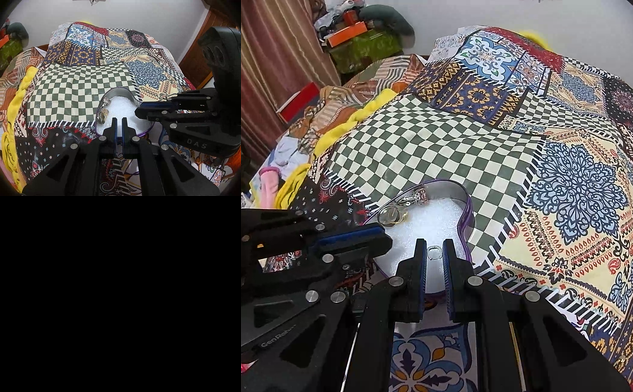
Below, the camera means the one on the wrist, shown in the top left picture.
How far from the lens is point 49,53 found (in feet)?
0.864

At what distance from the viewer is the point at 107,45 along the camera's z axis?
0.403m

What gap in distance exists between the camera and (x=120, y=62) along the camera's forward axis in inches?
11.64

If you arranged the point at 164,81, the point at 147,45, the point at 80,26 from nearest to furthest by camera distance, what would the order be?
the point at 164,81
the point at 80,26
the point at 147,45

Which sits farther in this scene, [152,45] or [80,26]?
[152,45]

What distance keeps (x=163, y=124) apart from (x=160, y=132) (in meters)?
0.065

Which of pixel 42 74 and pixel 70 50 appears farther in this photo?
pixel 70 50

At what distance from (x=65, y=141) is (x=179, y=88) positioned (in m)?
0.315

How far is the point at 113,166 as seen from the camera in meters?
0.113

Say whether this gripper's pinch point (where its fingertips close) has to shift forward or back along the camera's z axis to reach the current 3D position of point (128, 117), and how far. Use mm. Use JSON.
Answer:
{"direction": "forward", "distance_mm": 23}

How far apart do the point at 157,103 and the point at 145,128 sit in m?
0.042

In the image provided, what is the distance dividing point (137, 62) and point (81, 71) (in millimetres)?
183

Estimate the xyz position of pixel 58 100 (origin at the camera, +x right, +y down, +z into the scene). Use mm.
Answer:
(-124, 7, 154)

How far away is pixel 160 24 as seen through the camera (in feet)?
3.422

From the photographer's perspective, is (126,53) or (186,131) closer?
(186,131)

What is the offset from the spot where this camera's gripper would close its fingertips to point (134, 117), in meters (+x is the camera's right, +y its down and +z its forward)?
(0.024, 0.000, 0.021)

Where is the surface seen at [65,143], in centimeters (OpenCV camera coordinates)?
(-9.2, 7.6, 11.8)

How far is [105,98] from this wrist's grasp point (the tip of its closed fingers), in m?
0.054

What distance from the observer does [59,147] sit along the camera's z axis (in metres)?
0.111

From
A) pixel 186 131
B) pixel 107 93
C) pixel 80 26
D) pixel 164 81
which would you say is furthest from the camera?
pixel 80 26

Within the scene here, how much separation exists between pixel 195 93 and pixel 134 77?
16.2cm

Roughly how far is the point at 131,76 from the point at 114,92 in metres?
0.089

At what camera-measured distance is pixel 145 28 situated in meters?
1.096

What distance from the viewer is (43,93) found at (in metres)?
0.147

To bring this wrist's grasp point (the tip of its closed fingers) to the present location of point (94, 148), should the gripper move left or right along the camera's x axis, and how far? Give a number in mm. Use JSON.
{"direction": "left", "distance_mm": 22}

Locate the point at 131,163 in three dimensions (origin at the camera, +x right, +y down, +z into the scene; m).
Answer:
(0.017, 0.099, 0.113)

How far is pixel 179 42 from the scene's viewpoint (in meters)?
1.374
